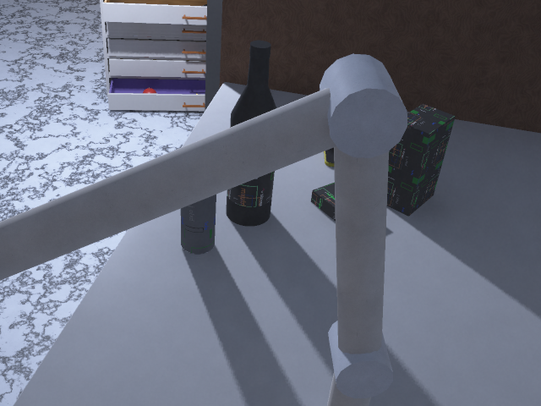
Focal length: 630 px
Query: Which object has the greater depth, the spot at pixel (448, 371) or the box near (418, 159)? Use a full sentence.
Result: When the spot at pixel (448, 371) and the box near (418, 159) are compared by camera distance, the farther is the box near (418, 159).
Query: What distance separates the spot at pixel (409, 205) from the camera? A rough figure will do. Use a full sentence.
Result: The spot at pixel (409, 205) is at a depth of 110cm.
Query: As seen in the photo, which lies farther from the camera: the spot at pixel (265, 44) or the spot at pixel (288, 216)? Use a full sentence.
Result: Looking at the spot at pixel (265, 44) and the spot at pixel (288, 216), the one further back is the spot at pixel (288, 216).
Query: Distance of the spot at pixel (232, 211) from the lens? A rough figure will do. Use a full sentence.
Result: From the lens, the spot at pixel (232, 211) is about 104cm away.
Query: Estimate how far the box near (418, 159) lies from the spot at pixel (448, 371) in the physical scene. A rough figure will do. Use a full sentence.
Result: A string stretched from the spot at pixel (448, 371) to the box near (418, 159) would measure 37cm.
